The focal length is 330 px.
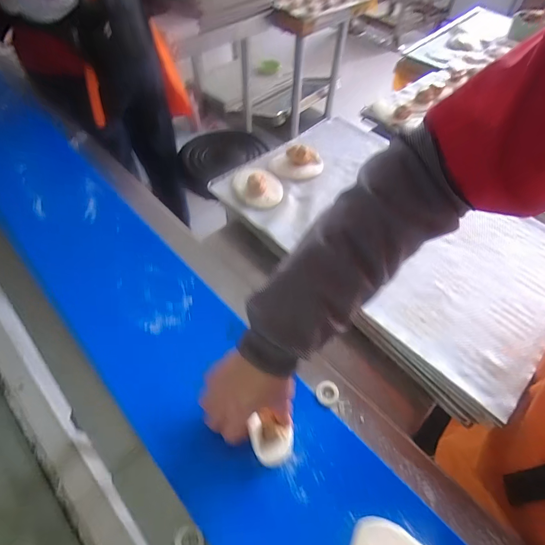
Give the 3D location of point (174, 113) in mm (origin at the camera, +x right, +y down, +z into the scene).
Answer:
(-377, -610, 1259)

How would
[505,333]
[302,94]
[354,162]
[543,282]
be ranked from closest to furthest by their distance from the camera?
[505,333] < [543,282] < [354,162] < [302,94]

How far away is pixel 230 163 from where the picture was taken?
1.08m

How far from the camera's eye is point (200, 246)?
615 millimetres

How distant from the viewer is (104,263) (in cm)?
56.3

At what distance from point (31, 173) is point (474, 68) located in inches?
46.64

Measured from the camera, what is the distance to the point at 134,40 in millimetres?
840

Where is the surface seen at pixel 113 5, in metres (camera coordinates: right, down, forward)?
(-0.372, -0.625, 0.770)

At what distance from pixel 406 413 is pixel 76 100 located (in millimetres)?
1144

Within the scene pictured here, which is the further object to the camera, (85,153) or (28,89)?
(28,89)

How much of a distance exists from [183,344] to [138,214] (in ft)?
0.92

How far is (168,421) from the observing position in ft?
1.40

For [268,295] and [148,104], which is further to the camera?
[148,104]

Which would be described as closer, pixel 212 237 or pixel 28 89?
pixel 212 237

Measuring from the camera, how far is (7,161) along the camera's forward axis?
68.7 cm

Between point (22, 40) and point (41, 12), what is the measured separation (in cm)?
10.7

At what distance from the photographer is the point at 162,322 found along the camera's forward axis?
0.51 metres

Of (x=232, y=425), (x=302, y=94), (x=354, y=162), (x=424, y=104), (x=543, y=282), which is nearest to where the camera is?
(x=232, y=425)

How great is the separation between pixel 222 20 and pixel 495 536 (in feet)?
5.08

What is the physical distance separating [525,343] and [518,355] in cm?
2.9

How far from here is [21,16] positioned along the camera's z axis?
78.2 cm

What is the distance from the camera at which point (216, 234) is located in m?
0.68

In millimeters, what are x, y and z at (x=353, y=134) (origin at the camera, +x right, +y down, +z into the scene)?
(188, -320, 764)
